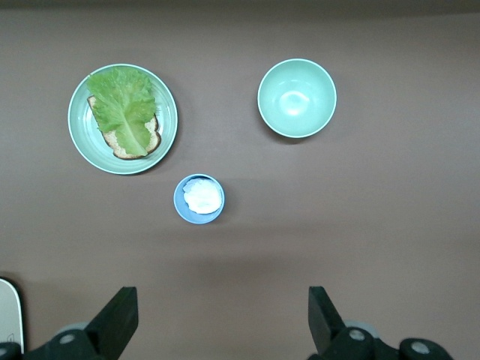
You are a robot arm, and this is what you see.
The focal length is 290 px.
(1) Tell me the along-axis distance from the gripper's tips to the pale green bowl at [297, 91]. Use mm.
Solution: Along the gripper's pointing direction, the pale green bowl at [297, 91] lies ahead of the fingertips by 387 millimetres.
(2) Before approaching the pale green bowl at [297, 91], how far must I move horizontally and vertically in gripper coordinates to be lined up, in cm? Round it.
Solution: The in-plane displacement from the gripper axis to the pale green bowl at [297, 91] amounts to 11 centimetres to the right and 20 centimetres up.
